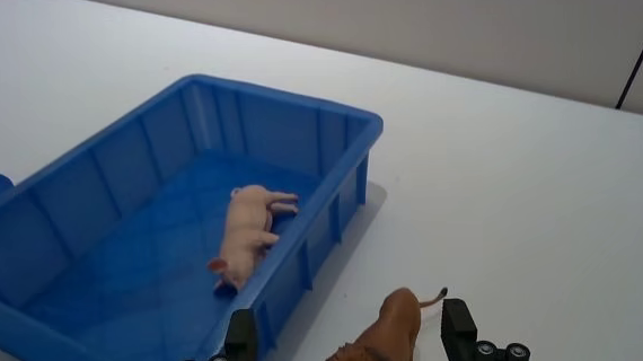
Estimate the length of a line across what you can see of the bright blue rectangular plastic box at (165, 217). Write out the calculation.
Physical size ~ 18.0 cm
Edge pixels: (64, 154), (298, 301)
Size in pixels = sqrt((298 - 64)**2 + (301 - 154)**2) = 276 px
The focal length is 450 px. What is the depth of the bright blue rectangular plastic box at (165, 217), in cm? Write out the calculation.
Distance = focal length * physical size / size in pixels = 450 * 18.0 / 276 = 29.3 cm
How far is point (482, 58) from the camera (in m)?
0.519
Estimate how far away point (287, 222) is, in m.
0.338
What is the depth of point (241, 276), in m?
0.281
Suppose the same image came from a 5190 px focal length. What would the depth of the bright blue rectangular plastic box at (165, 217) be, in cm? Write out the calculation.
Distance = focal length * physical size / size in pixels = 5190 * 18.0 / 276 = 338.5 cm
